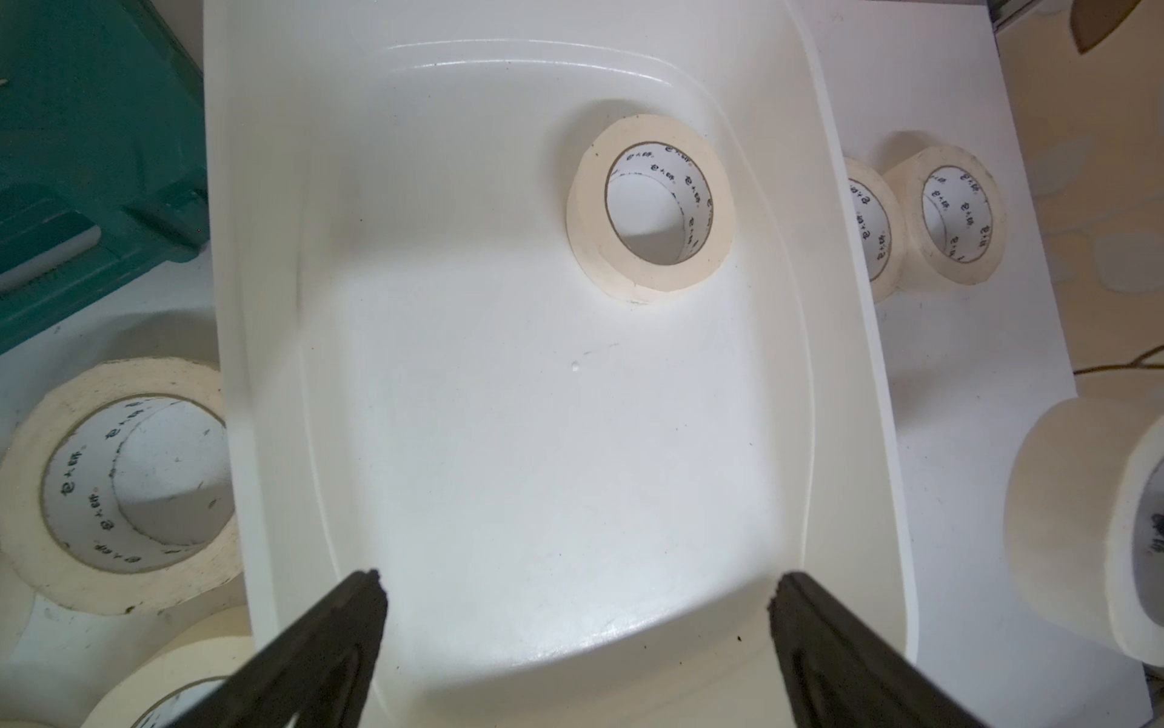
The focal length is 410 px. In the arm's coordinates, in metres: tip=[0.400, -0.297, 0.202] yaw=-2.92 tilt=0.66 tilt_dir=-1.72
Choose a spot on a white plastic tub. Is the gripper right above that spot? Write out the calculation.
White plastic tub: pixel (579, 463)
Going straight down, the gripper lands at: (504, 484)
Gap right in the picture ≈ 0.051 m
Gap up in the picture ≈ 0.012 m
Picture right, in the arm's axes = (cos(yaw), sin(yaw)) = (cos(-2.92), sin(-2.92)) = (-0.976, -0.220)
Picture up, in the arm's axes = (-sin(yaw), cos(yaw)) = (0.220, -0.976)
Move = gap right × picture right + gap up × picture up = 0.051 × (-0.976, -0.220) + 0.012 × (0.220, -0.976) = (-0.047, -0.023) m
Target = tip + move = (0.400, -0.297) + (-0.047, -0.023) = (0.353, -0.320) m
Distance to move = √((-0.047)² + (-0.023)²) = 0.052 m
Lined up (within 0.02 m)? 0.052 ≥ 0.02, so no
